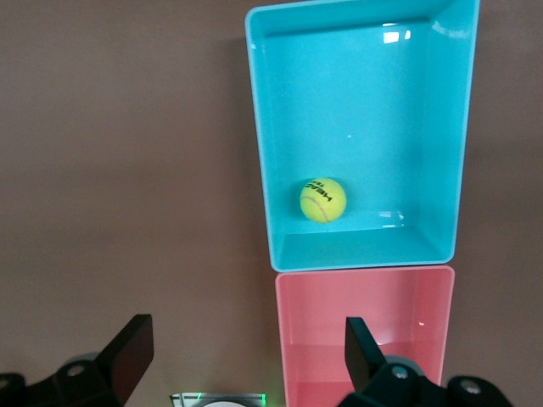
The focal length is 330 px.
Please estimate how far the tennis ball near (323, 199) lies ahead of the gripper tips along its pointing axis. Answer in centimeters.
Around 29.1 cm to go.
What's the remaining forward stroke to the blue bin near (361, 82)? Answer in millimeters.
Approx. 319 mm.
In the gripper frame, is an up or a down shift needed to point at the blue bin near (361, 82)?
For pointing at the blue bin near (361, 82), the required vertical shift in gripper coordinates is up.
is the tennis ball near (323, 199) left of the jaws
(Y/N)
N
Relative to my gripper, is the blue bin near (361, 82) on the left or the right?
That's right.
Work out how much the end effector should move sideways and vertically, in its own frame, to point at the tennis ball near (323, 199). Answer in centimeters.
You'd move 8.2 cm to the right and 3.3 cm up.
